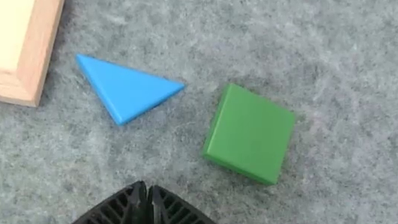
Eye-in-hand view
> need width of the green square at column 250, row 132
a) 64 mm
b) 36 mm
b
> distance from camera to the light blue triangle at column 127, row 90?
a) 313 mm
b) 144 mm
b
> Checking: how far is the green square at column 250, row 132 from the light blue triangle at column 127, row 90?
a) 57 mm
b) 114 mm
a
